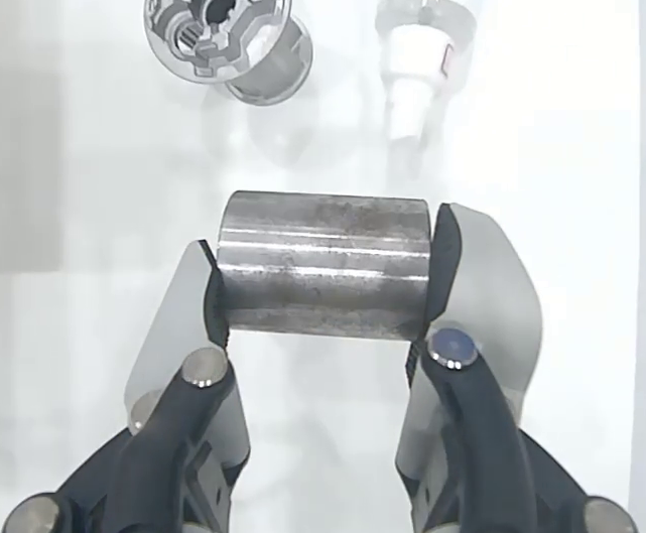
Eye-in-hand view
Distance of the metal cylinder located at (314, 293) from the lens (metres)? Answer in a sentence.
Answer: Relative to the camera, the metal cylinder located at (314, 293) sits at a depth of 0.11 metres.
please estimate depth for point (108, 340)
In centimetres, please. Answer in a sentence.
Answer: Point (108, 340) lies at roughly 26 centimetres from the camera.
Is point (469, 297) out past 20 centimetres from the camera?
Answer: nope
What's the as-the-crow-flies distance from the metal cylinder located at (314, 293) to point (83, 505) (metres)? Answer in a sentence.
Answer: The 3D distance between the metal cylinder located at (314, 293) and point (83, 505) comes to 0.06 metres.
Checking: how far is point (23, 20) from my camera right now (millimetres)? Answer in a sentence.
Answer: In this image, the depth of point (23, 20) is roughly 258 millimetres.
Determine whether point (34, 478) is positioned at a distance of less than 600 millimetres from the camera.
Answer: yep
